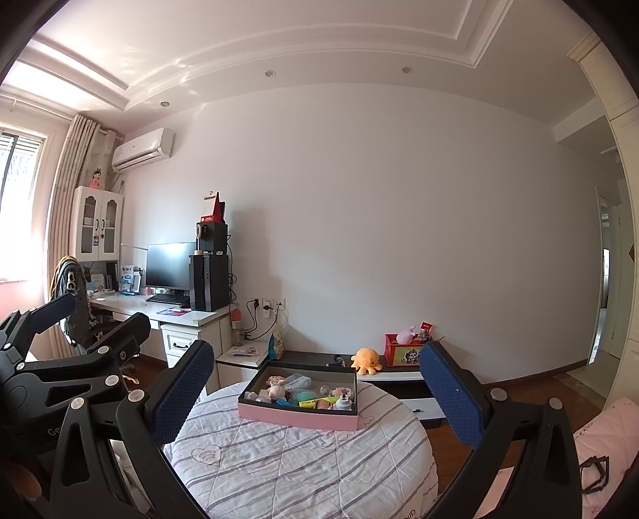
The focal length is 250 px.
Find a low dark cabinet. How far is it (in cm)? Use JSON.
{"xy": [320, 359], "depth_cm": 159.7}
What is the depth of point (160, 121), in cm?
186.6
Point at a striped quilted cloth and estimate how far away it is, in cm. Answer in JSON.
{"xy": [300, 459], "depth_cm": 37.5}
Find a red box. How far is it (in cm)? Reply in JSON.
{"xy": [405, 353], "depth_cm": 144.2}
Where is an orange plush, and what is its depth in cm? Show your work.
Position in the image: (366, 360)
Edge pixels: (352, 361), (380, 361)
Span in pixels = 380 - 352 = 28 px
Real span ≈ 16.9 cm
Distance = focal length × real span / span in pixels = 250 × 16.9 / 28 = 150.9 cm
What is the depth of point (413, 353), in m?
1.436
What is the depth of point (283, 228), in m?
1.727
